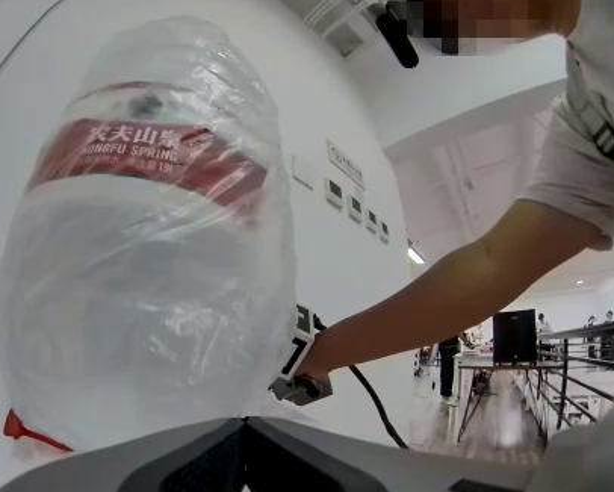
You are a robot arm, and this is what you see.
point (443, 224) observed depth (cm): 491.7
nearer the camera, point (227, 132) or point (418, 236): point (227, 132)
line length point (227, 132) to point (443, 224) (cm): 561.7
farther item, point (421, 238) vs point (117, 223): point (421, 238)
